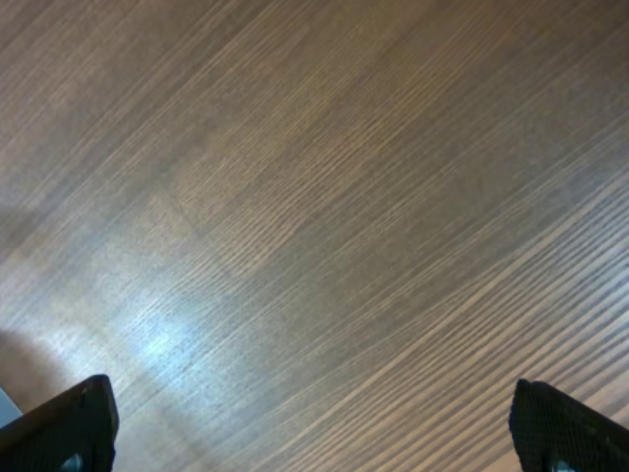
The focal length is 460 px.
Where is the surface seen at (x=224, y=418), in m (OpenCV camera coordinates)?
(-0.073, 0.148, 0.378)

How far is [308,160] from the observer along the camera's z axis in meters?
0.342

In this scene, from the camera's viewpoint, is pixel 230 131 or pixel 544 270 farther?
pixel 230 131

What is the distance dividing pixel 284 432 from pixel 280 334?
0.081 m

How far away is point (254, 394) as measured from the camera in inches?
14.59

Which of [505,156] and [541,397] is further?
[505,156]

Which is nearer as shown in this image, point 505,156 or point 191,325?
point 505,156

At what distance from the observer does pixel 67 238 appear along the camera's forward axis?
0.387m

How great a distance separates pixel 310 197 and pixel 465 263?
12.2cm

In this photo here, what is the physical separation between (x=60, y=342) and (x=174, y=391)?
0.358 feet

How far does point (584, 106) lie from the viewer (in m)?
0.304

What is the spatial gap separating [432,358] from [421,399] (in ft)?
0.110

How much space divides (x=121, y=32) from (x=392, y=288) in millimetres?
287

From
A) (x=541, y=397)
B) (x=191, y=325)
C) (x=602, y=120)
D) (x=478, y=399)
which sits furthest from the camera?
(x=191, y=325)

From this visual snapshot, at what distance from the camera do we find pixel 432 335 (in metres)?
0.340

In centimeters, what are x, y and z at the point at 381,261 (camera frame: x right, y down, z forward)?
(5.0, 1.9, 34.1)

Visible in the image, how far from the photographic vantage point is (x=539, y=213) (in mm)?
317

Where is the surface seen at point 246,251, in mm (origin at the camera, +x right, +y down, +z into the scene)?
(-52, 12, 359)

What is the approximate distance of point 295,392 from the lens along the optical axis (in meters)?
0.364

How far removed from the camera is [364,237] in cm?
34.1

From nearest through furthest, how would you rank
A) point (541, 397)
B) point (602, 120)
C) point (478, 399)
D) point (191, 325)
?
point (541, 397)
point (602, 120)
point (478, 399)
point (191, 325)

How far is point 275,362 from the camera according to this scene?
364mm

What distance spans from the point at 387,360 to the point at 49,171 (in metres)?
0.312
